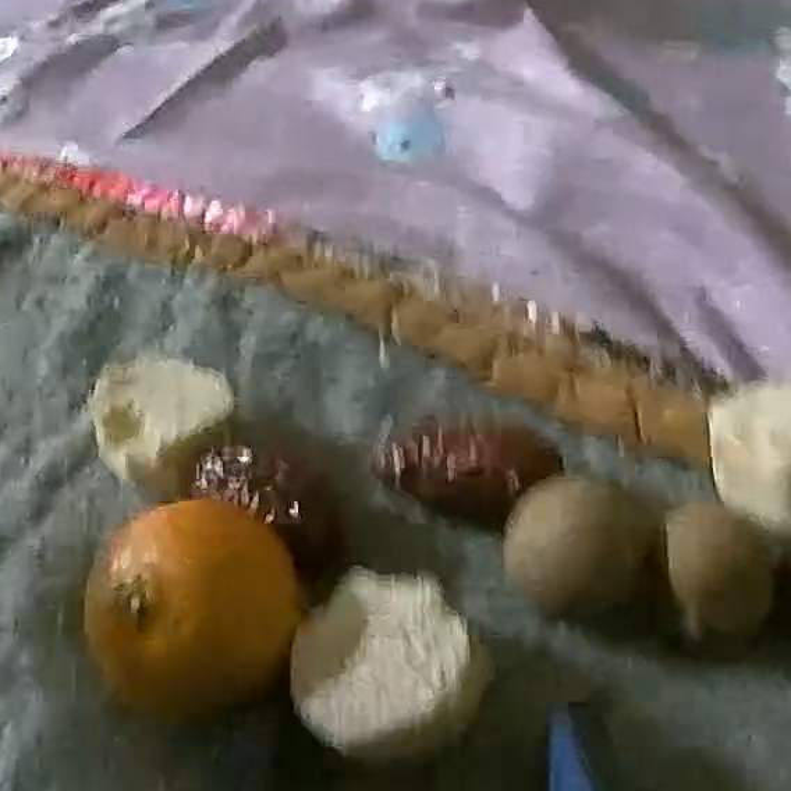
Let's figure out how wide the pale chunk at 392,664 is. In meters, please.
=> 0.03
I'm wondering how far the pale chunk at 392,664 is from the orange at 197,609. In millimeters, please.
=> 28
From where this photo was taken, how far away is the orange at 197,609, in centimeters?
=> 12
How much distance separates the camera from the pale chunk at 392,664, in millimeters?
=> 118
